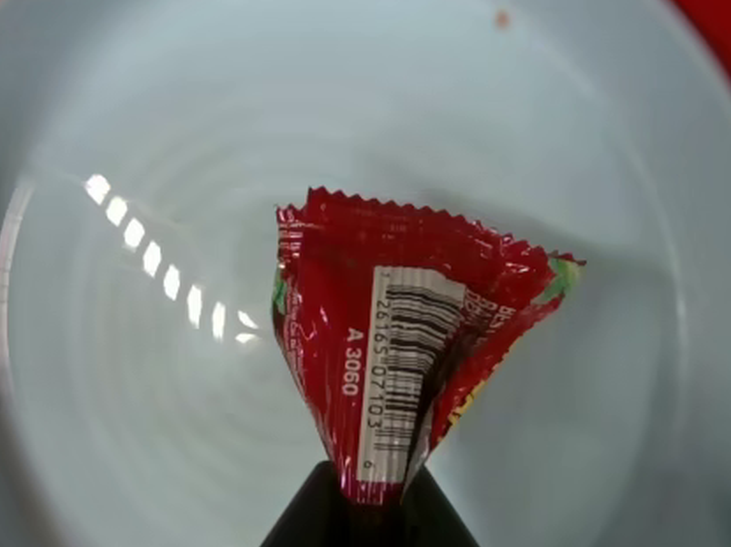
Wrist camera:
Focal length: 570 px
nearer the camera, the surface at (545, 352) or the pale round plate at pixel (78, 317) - the surface at (545, 352)
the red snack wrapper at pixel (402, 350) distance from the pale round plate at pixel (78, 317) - 8.7 cm
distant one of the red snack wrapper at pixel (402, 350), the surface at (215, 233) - the surface at (215, 233)
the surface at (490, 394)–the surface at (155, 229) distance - 8.2 cm
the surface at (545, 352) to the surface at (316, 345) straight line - 4.9 cm
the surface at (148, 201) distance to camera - 13.0 cm
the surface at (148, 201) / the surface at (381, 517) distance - 8.8 cm
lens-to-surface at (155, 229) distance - 13.0 cm
